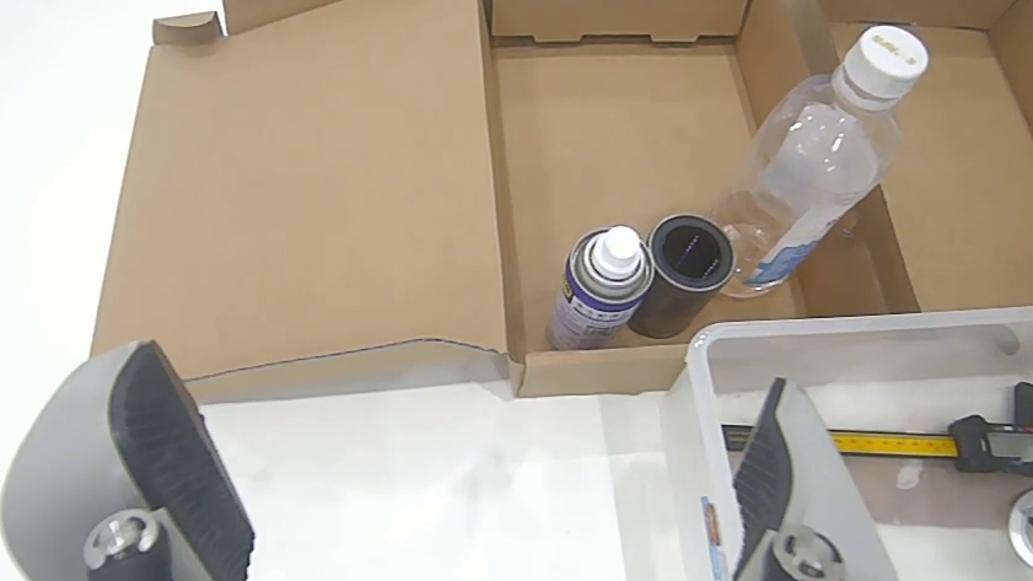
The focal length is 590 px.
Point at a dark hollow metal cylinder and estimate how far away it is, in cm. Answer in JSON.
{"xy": [693, 254], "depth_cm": 34.0}
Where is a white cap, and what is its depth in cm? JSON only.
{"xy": [883, 65], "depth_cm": 23.5}
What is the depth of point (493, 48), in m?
0.471
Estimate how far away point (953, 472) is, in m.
0.356
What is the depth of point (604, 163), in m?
0.433
